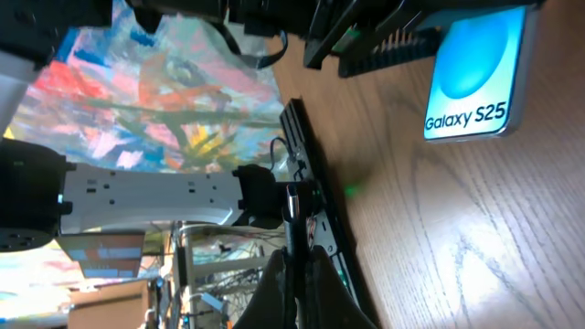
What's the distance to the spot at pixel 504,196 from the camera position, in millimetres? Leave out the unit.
272
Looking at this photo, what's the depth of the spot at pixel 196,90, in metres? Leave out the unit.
1.01
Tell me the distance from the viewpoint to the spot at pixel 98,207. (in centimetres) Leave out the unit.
30
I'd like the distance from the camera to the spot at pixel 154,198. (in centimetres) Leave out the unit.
34
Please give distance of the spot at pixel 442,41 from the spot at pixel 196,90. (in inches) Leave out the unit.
36
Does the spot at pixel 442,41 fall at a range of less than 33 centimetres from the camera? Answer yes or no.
Yes.
